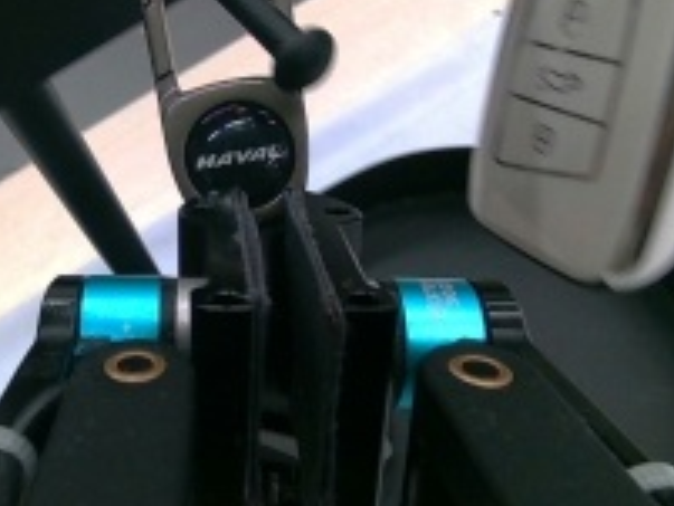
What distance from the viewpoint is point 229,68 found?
0.363m

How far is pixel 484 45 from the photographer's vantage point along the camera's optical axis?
1.093 ft

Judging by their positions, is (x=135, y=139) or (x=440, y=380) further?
(x=135, y=139)

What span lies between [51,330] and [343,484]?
0.038 meters

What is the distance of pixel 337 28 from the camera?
0.370m

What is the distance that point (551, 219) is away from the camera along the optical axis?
141 millimetres

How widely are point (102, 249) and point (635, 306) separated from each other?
0.599 feet

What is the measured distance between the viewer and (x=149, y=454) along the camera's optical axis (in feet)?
0.189

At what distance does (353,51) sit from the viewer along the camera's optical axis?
362 mm

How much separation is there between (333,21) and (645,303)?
199 millimetres

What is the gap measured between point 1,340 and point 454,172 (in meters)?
0.191

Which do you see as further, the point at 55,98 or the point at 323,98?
the point at 323,98

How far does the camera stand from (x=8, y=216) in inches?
12.96

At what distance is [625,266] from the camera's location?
136 millimetres

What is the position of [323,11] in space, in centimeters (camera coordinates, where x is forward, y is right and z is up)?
(37.7, -0.8, 12.5)

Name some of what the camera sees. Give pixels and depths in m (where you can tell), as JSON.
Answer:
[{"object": "black peg", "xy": [269, 18], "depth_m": 0.096}, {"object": "silver car key fob", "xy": [615, 82], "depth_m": 0.125}, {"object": "keychain clip", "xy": [233, 95]}]

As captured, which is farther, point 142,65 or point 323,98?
point 142,65

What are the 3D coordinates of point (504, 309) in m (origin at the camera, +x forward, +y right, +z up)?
(0.087, 0.018, -0.006)
